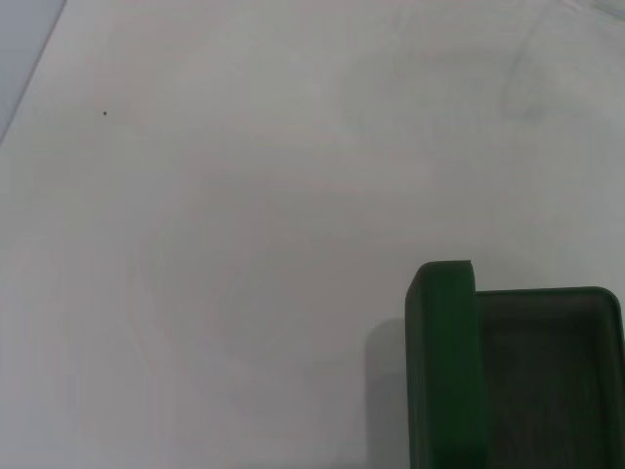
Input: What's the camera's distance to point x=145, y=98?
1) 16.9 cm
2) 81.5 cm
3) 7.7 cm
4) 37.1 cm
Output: 4
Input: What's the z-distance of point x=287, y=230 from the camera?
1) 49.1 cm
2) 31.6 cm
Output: 2
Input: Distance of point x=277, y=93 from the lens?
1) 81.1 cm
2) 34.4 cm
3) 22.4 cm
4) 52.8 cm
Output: 2
